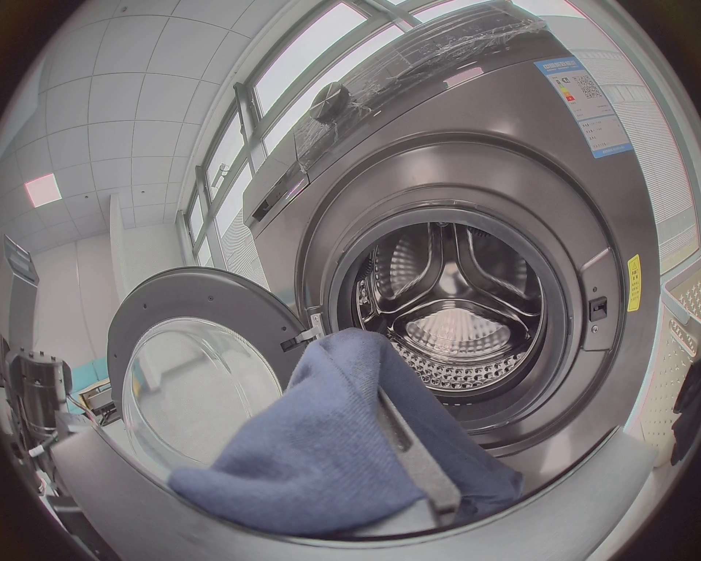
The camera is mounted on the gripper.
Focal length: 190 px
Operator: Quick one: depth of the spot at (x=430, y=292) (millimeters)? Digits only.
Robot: 481
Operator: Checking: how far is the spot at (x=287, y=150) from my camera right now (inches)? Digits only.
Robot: 10
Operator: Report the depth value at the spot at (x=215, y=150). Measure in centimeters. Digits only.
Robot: 190
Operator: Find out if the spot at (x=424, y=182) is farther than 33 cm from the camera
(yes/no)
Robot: no
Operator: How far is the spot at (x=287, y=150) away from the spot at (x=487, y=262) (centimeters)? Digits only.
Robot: 46
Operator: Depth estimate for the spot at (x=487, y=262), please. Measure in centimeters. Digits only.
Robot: 38
